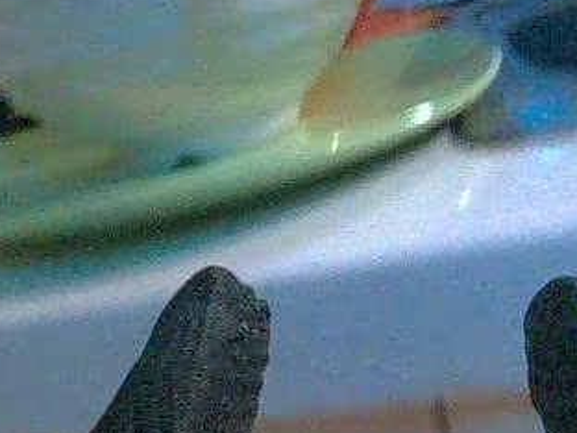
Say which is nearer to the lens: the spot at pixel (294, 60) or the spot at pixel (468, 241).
the spot at pixel (468, 241)

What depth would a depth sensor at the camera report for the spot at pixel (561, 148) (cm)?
19 centimetres

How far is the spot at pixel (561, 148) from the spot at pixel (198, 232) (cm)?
10 centimetres

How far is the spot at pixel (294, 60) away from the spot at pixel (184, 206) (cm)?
7 centimetres

